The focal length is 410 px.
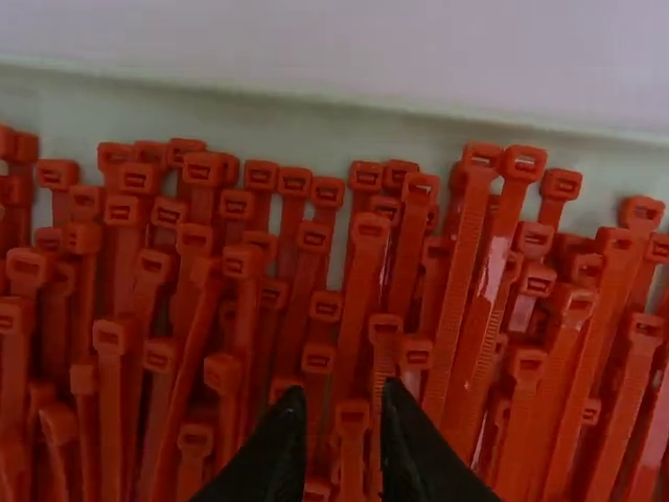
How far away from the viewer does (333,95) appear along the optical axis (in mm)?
109

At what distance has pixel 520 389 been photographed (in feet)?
0.35

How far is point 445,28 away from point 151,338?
4.66 inches

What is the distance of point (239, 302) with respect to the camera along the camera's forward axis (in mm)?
107

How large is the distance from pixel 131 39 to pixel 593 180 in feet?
0.45

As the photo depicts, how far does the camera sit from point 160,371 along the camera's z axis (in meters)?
0.10

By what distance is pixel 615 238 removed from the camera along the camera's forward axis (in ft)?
0.35

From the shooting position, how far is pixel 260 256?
0.11 meters

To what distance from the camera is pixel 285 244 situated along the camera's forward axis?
113 mm

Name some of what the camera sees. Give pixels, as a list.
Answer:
- tie heads [314, 237]

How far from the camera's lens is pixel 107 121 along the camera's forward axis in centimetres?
11.2

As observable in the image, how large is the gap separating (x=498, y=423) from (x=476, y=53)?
10.4 centimetres

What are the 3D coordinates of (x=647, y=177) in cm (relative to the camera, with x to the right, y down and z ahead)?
(8.6, -2.2, 11.4)

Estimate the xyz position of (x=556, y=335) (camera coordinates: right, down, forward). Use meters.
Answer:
(0.056, 0.021, 0.106)

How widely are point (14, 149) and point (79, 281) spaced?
3.9 cm
